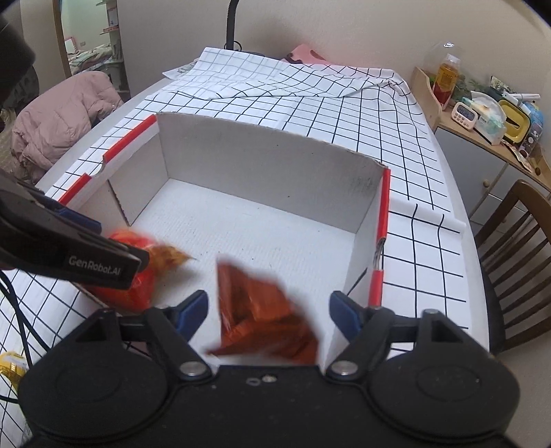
What depth does the camera see point column 418, row 72 at? Round it.

63 cm.

What's the camera depth reading for point column 433, row 83? Round it.

57 cm.

What is the depth value of point column 319, row 288? Round it.

26 cm.

depth of point column 72, row 277
Round it.

10 cm.

Is point column 429, row 283 more in the foreground than point column 387, row 170? Yes or no?

No.

Give me the range from the camera to point column 373, row 212. Round it.

23 cm.

How far off is point column 433, row 83 from point column 319, row 288? Round it.

76 cm.

